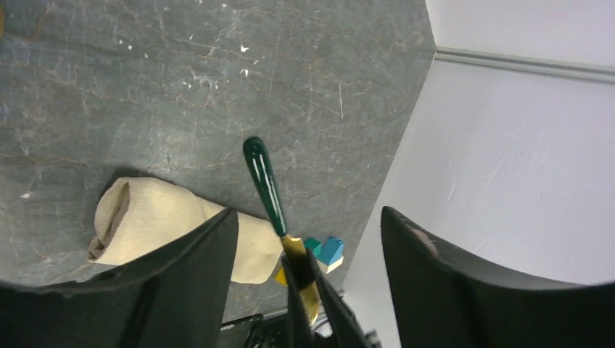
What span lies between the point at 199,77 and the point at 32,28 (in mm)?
125

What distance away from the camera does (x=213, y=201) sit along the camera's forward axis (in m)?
0.370

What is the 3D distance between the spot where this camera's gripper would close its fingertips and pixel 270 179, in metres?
0.064

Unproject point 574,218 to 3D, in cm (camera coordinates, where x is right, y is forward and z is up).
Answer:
(56.6, 67.0, -9.4)

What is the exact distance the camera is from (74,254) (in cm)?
26.2

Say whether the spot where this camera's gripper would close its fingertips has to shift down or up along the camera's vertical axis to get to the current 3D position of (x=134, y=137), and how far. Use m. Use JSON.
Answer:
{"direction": "up", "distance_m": 0.051}

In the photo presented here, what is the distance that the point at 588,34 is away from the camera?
624 millimetres

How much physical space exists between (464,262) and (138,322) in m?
0.079

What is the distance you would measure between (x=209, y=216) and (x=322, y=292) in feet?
0.530

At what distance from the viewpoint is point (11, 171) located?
8.35 inches

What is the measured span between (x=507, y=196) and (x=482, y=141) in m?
0.148

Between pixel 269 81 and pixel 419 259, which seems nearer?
pixel 419 259

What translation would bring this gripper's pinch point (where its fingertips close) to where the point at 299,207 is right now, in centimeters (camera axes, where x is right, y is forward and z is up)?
(-2.0, 38.5, -3.7)

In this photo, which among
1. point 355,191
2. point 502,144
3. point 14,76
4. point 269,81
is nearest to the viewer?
point 14,76

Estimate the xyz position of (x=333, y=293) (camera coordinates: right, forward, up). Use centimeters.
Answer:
(1.6, 24.6, -9.3)

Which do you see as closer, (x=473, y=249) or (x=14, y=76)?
(x=14, y=76)

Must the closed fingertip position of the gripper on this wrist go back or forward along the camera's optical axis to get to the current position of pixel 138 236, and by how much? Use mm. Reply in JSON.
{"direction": "forward", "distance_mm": 122}

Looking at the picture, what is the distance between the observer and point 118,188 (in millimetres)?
261

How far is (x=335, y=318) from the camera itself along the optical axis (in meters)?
0.224

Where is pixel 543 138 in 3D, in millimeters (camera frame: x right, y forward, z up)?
(540, 726, 85)

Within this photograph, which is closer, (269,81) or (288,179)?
(269,81)

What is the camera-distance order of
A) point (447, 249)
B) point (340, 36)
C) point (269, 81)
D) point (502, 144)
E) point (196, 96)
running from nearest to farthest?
point (447, 249), point (196, 96), point (269, 81), point (340, 36), point (502, 144)

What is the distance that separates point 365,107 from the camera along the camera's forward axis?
2.006ft

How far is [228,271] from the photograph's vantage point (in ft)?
0.422

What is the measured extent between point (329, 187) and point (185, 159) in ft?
1.074

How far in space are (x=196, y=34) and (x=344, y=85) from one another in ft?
0.941

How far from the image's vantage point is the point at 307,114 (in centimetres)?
46.6
